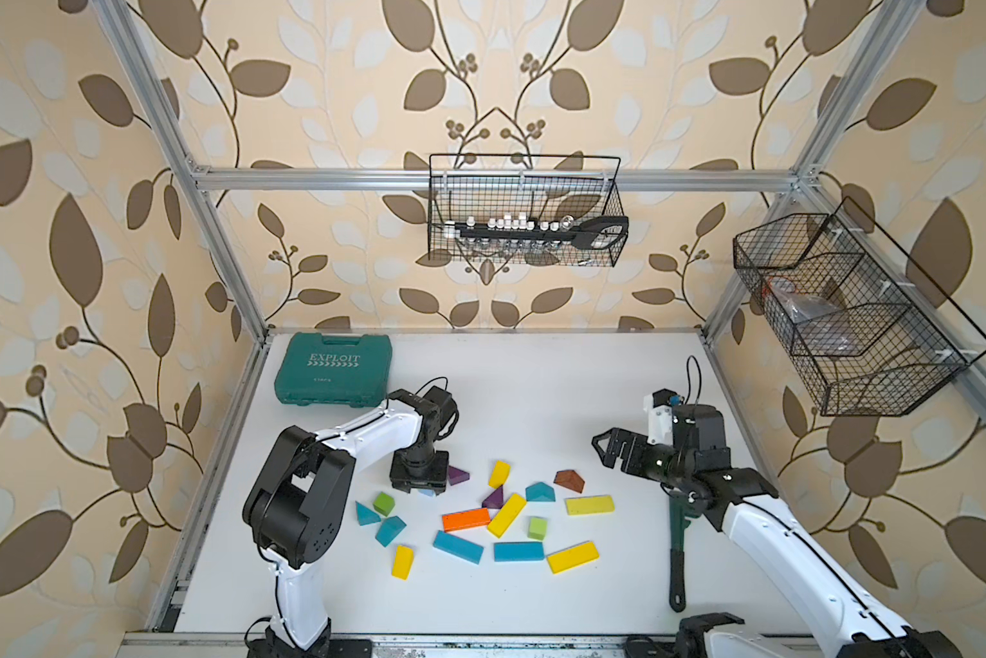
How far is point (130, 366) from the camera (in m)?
0.79
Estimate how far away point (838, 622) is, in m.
0.43
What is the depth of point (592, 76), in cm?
81.2
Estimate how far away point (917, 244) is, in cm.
71.4
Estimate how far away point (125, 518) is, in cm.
78.4
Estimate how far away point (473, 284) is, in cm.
115.0
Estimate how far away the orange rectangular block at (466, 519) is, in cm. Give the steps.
Physical size ≈ 9.2 cm
Opposite edges: (442, 523), (489, 515)
Apparent size = √((489 − 442)² + (523 − 515)²) = 48 px
Focal length ≈ 470 px
Distance = focal length × physical size / apparent size = 470 × 9.2 / 48 = 90.1 cm
